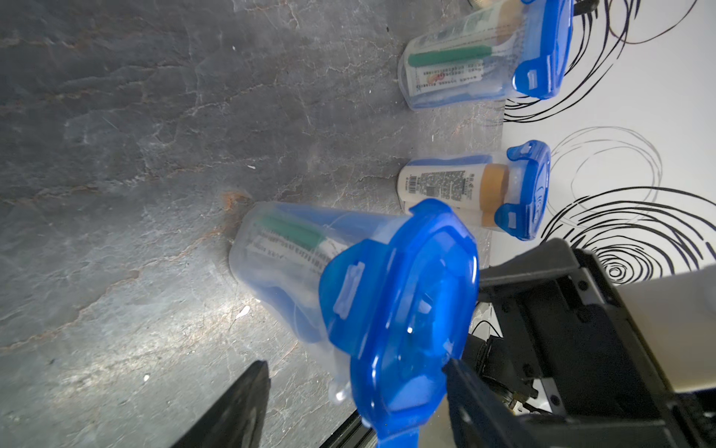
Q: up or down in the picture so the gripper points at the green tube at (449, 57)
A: That's a move up.
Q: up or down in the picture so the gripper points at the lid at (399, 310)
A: That's a move up.
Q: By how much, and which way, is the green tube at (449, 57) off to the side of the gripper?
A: 9.2 centimeters right or so.
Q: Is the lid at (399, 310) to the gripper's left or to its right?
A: The lid at (399, 310)? right.
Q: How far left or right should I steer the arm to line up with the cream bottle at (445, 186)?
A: Looks like 9.8 centimeters right.
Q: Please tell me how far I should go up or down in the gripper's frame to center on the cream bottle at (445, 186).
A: Roughly 0.2 centimeters up.
